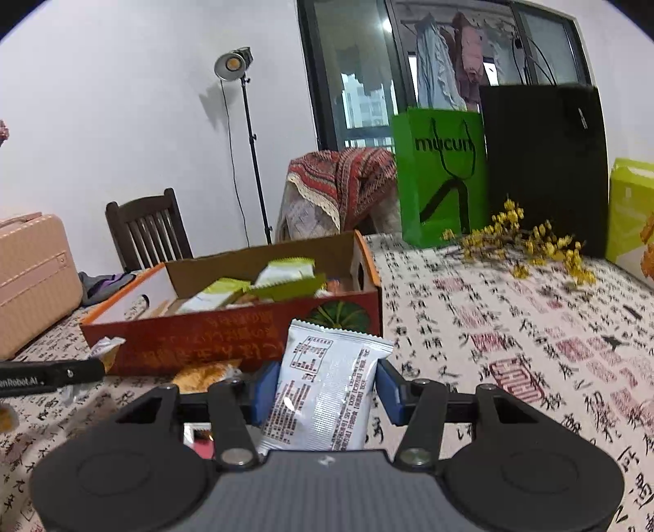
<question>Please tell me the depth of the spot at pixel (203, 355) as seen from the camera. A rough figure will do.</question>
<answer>Approx. 26 cm</answer>
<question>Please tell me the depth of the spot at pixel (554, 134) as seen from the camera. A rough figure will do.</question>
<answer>Approx. 37 cm</answer>
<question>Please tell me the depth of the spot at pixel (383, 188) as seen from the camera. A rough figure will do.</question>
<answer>Approx. 110 cm</answer>
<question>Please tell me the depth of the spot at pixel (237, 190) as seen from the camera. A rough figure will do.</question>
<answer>Approx. 182 cm</answer>
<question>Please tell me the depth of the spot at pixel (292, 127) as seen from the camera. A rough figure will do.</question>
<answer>Approx. 168 cm</answer>
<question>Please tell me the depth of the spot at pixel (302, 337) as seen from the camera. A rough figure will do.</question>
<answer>Approx. 15 cm</answer>
